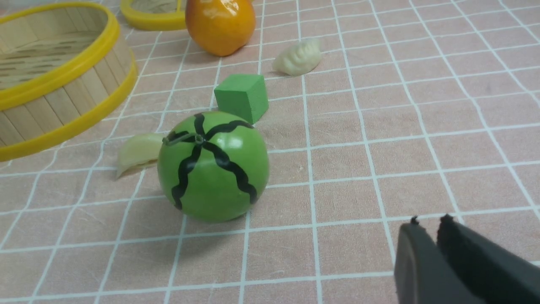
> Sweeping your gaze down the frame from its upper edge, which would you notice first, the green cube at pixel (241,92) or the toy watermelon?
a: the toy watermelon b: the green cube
b
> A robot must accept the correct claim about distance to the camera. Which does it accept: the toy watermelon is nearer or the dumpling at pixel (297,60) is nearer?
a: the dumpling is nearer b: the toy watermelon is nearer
b
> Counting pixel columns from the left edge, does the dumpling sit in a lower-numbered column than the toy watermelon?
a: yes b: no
b
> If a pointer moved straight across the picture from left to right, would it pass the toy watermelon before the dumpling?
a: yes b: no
a
